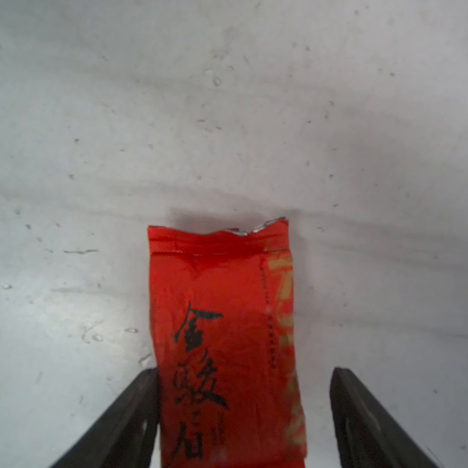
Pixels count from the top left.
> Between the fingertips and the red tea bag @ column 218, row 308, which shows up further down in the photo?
the fingertips
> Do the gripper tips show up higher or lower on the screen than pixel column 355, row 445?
higher
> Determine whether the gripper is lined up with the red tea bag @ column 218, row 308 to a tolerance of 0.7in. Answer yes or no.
no
